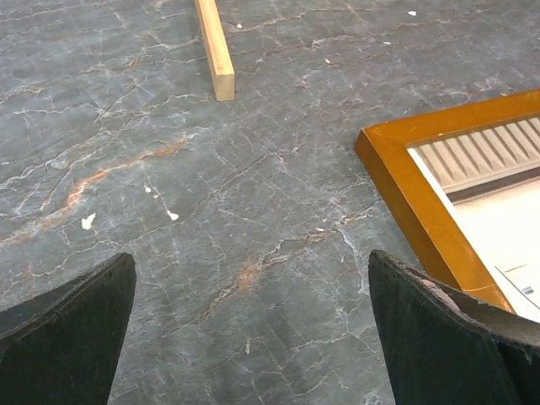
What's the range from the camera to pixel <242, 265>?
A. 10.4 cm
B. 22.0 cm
B
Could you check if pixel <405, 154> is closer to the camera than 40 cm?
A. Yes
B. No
A
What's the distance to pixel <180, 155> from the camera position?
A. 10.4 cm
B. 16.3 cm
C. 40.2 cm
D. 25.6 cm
D
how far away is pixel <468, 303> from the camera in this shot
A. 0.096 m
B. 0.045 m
A
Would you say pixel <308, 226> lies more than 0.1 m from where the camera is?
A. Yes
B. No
A
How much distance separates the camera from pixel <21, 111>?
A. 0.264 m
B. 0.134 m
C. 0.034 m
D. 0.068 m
A
